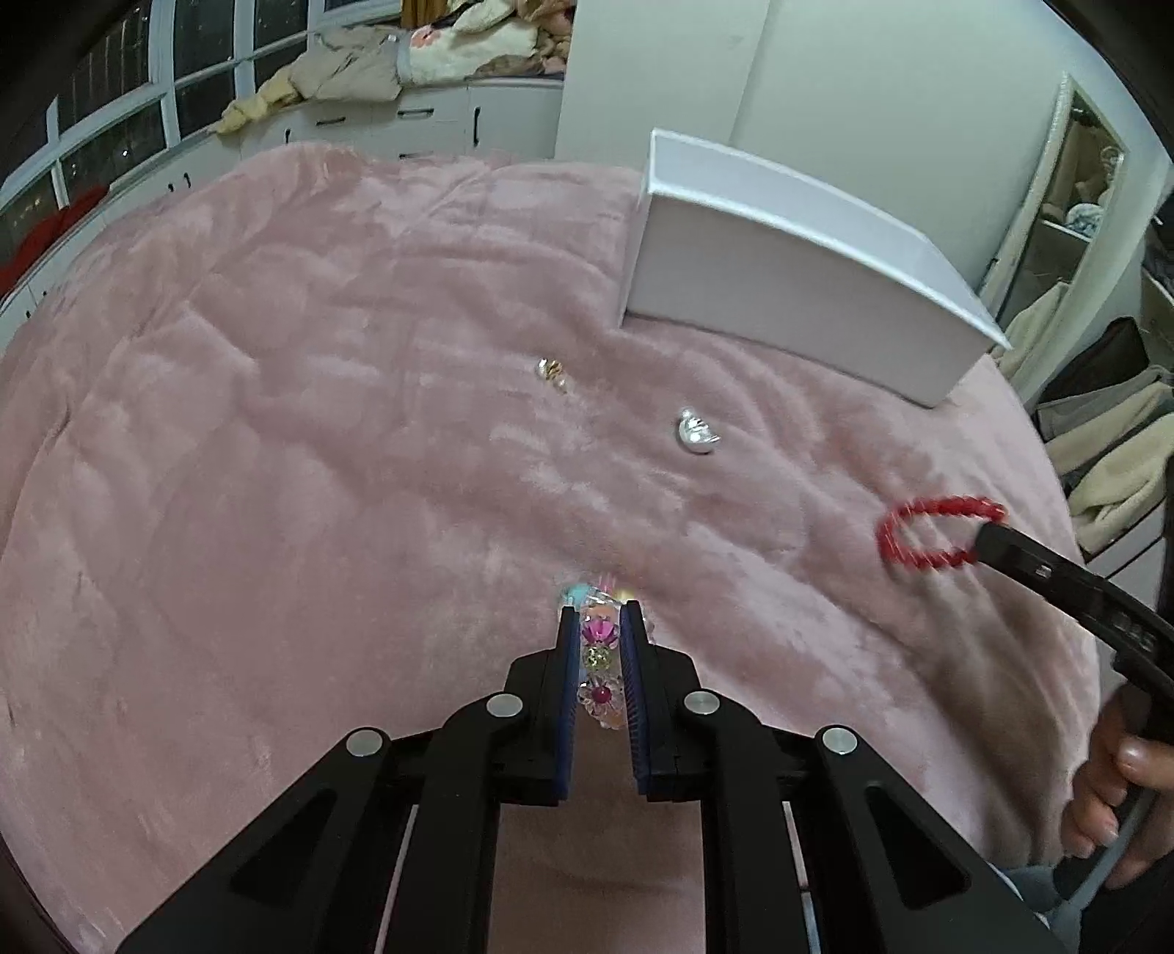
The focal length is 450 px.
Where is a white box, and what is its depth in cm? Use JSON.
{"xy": [743, 246], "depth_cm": 22.0}
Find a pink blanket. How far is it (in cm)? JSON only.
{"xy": [299, 494], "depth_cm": 18.6}
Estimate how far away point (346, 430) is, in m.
0.210
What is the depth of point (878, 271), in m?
0.205
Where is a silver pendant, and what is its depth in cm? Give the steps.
Location: (695, 432)
Opposite edges: (678, 417), (711, 450)
Size in the image = sqrt((711 - 678)^2 + (450 - 417)^2) = 47 px
Physical size ≈ 2.6 cm
Distance from the camera = focal length * physical size / size in the image = 450 * 2.6 / 47 = 24.9 cm
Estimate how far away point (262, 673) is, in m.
0.141
